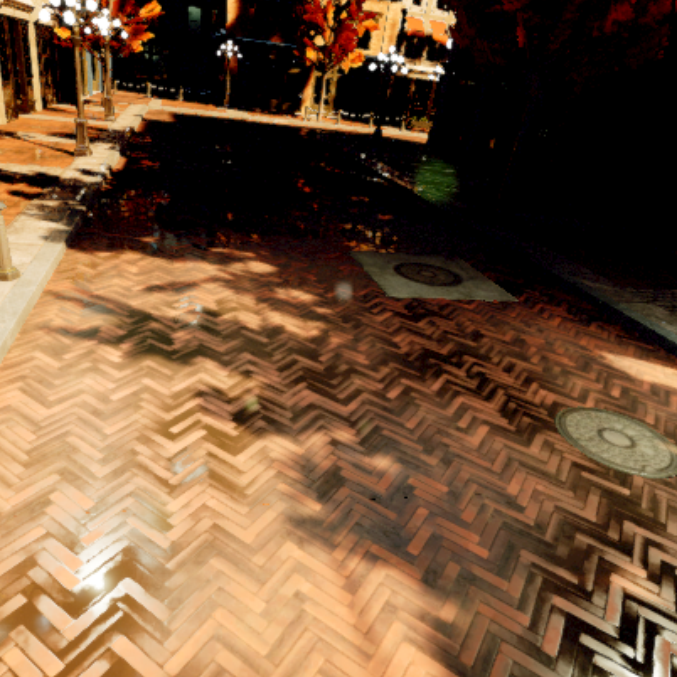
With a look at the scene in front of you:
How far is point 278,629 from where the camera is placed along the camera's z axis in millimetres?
2792

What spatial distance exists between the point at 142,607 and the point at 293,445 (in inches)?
68.2

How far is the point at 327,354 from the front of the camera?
18.9 feet

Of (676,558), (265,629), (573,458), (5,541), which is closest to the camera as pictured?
(265,629)

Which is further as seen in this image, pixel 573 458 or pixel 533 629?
pixel 573 458

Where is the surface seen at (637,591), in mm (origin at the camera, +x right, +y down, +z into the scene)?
(1837, 1584, 3482)

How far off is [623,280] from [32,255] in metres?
9.24

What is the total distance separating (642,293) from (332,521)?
746cm

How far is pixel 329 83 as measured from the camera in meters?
36.6

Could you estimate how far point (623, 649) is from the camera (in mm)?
3085

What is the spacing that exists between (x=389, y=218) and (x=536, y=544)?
30.7ft

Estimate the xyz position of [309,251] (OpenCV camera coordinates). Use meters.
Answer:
(-0.53, -1.43, 9.03)

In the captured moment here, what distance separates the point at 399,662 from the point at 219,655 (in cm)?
92

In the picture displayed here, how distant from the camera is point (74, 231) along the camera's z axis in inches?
318

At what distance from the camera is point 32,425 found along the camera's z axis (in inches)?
154

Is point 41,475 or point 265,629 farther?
point 41,475

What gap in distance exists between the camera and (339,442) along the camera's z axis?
14.4 ft

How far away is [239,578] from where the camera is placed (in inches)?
119

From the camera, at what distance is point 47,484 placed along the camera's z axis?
3411 mm

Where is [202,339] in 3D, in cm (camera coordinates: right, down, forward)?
(-146, 2, 562)

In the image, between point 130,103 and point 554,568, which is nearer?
point 554,568

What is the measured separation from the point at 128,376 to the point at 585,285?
7.20 meters

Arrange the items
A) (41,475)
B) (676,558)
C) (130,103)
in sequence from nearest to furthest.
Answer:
(41,475), (676,558), (130,103)
